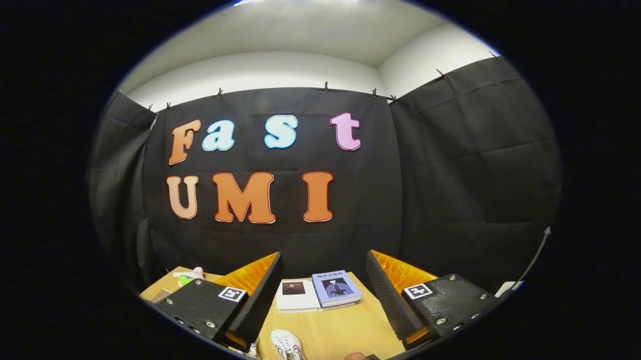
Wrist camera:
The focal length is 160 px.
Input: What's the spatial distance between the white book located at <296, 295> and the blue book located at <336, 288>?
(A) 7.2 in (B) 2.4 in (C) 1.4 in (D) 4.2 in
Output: (A)
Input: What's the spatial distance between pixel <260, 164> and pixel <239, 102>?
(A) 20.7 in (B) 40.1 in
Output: (A)
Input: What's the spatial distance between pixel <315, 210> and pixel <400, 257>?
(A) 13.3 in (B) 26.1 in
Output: (B)
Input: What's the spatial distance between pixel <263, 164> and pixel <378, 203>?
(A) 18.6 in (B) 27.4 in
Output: (B)
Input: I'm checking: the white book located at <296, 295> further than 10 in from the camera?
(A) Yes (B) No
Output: (A)
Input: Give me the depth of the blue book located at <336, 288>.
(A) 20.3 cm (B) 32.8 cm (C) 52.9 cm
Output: (C)
